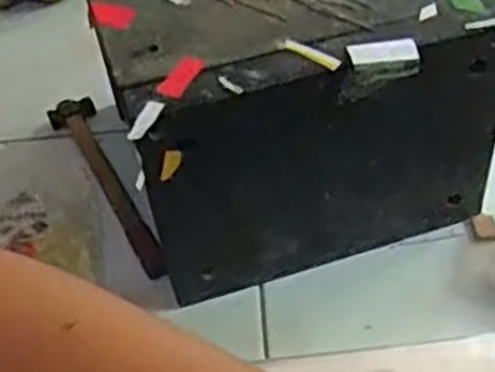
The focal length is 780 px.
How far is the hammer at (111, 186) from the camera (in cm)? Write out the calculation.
Edges: (58, 103), (166, 271)
Physical size parallel to the image plane ≈ 19.1 cm
Apparent size = √((166 − 58)² + (271 − 103)²) = 200 px
Depth = focal length × physical size ÷ apparent size = 780 × 19.1 ÷ 200 = 74.5 cm
